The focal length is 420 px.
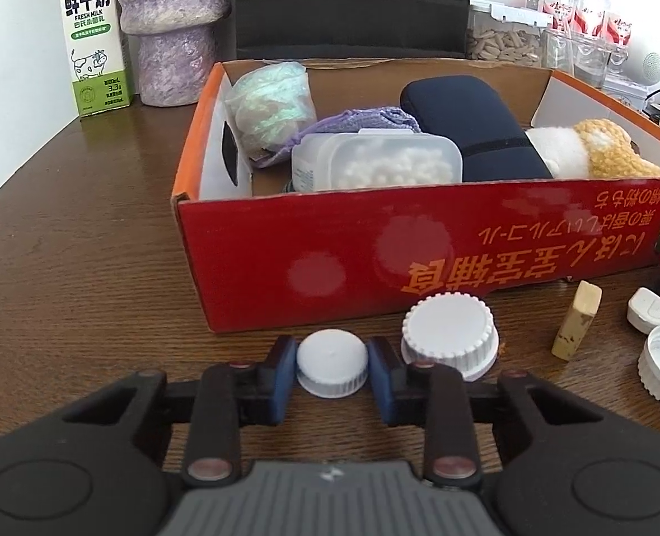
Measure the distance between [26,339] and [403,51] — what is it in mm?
443

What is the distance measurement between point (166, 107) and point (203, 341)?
1.227 ft

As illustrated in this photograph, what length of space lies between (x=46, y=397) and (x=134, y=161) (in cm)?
24.2

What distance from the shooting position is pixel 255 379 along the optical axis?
4.21 inches

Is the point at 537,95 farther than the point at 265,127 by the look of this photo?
Yes

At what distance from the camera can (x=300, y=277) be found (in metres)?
0.17

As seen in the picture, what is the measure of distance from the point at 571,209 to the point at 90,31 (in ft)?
1.72

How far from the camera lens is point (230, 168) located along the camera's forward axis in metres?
0.23

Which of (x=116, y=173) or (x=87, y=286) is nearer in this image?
(x=87, y=286)

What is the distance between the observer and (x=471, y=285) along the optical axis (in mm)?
191

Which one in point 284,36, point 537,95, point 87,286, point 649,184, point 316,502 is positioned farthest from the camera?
point 284,36

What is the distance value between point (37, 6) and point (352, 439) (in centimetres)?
68.9

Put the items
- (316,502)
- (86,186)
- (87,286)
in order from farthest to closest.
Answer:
1. (86,186)
2. (87,286)
3. (316,502)

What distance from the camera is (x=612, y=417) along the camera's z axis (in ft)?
0.22

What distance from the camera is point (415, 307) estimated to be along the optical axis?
175 millimetres

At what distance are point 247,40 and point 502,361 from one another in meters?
0.41

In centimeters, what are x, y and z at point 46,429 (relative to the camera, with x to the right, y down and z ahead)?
(-5.4, 3.2, 6.2)

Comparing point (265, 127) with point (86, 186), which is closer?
point (265, 127)

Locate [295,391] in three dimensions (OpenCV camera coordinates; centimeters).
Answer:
(-1.4, 5.0, 16.4)

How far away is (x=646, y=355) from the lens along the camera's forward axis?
0.503 ft

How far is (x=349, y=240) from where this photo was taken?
158mm

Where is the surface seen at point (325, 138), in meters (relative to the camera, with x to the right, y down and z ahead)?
(-0.002, -0.060, 0.186)

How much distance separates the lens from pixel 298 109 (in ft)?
0.86
